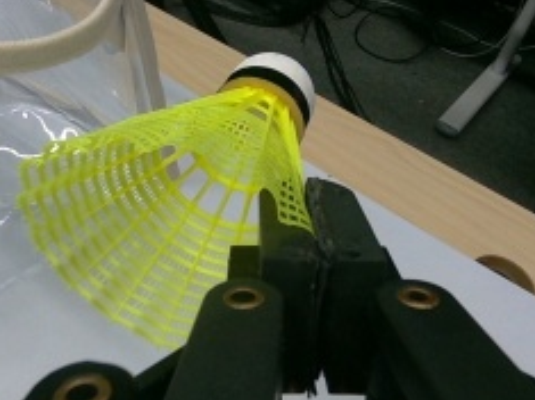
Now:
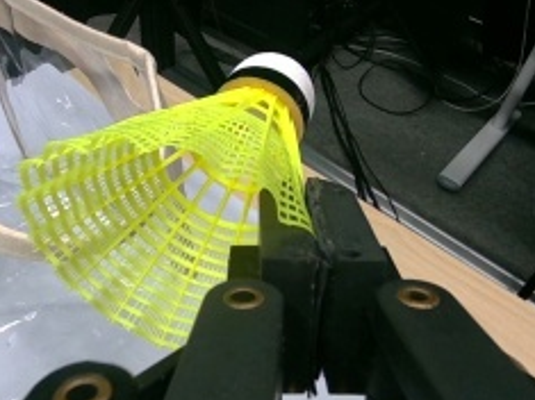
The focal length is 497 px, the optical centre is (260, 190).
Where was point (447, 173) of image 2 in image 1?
[445, 119]
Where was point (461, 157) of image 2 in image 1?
[459, 103]
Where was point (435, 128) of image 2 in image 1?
[434, 75]
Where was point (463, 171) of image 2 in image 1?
[462, 117]
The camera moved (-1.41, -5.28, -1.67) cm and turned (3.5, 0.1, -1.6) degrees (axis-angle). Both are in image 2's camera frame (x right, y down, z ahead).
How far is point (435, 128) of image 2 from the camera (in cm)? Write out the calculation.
Match in image 1: (434, 75)
Lens distortion: small
With the camera's turn undone = (434, 75) rotated by (-3.5, -0.1, 1.6) degrees = (434, 111)
Shift in y = 111 - 128 = -17 px
Pixels from centre = 111 - 190 = -79 px
Depth = (focal length · move down - pixels from centre · move ahead) / shift = (497 · (-5.28) - (-79) · (-1.67)) / (-17) = (-2624.16 - 131.93) / (-17) = -2756.09 / (-17) = 162.1 cm
